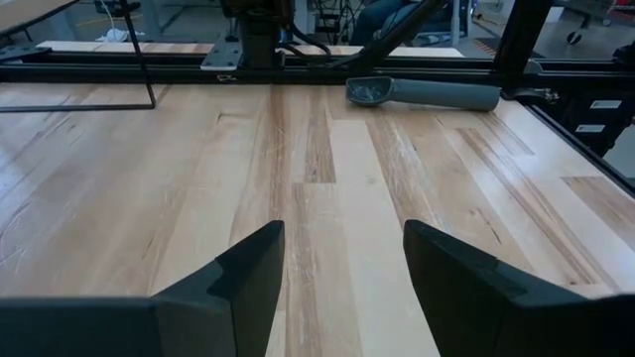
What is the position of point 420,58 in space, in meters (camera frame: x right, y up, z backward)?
(0.164, 0.201, -0.522)

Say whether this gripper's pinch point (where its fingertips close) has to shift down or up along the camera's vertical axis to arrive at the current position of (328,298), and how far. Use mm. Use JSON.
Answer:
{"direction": "down", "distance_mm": 57}

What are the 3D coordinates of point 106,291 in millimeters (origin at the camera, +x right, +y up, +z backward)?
(-138, -71, -206)

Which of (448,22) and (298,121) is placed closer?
(298,121)

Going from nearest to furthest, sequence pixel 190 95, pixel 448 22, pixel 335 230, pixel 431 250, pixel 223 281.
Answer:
pixel 223 281, pixel 431 250, pixel 335 230, pixel 190 95, pixel 448 22

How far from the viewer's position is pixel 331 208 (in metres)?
0.274

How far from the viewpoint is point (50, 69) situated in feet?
1.467

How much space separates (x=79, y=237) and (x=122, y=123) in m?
0.180

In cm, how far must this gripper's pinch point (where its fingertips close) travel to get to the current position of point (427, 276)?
2.9

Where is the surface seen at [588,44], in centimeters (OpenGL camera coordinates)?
(256.7, 131.0, -303.5)

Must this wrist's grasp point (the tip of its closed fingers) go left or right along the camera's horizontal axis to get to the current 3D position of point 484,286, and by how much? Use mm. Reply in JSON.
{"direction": "right", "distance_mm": 23}

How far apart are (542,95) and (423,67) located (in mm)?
173

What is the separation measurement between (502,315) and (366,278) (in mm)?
167

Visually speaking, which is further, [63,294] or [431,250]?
[63,294]

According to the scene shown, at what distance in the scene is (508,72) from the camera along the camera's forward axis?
0.474 m

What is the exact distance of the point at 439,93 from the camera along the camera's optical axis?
41.0 cm

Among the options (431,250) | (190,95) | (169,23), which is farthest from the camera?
(169,23)

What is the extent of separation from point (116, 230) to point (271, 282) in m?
0.215

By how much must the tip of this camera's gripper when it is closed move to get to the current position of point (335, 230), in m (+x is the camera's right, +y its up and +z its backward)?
(0.003, -0.020, -0.145)

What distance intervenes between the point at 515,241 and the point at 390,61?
34.9 cm

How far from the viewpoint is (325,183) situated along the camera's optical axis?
0.298m

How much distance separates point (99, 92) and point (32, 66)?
0.116 meters

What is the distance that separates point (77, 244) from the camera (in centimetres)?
23.5

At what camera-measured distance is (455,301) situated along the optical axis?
0.248ft

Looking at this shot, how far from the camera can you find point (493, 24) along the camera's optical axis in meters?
3.239

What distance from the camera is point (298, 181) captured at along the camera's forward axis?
0.983ft
